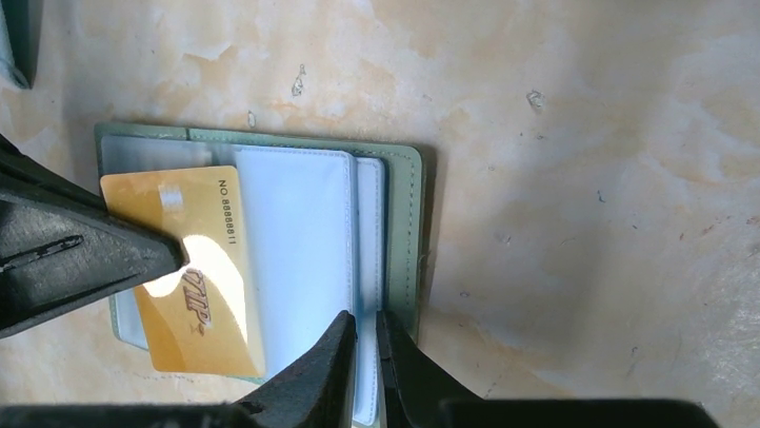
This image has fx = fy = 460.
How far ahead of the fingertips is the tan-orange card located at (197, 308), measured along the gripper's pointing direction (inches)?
Roughly 0.9 in

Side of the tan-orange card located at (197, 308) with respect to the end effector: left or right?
Left

